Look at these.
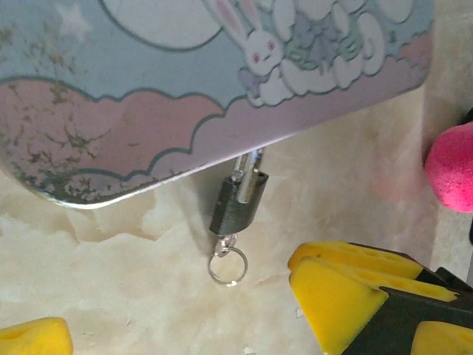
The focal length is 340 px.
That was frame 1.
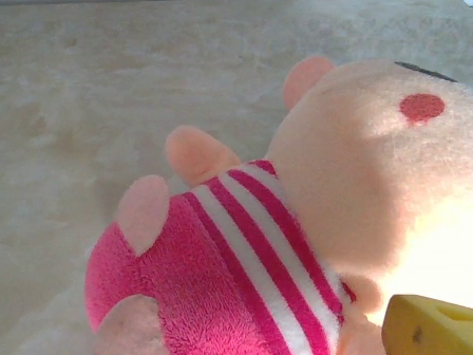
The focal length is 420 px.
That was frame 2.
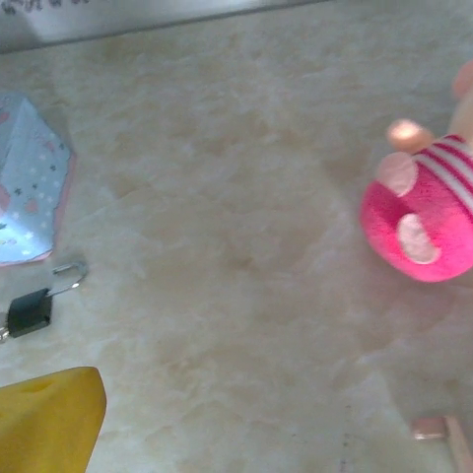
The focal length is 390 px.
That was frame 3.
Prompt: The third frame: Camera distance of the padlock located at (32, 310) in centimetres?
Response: 29.3 cm.

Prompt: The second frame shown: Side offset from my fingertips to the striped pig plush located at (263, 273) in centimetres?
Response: 2.5 cm right.

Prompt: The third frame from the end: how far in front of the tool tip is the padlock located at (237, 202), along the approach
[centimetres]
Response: 7.7 cm.

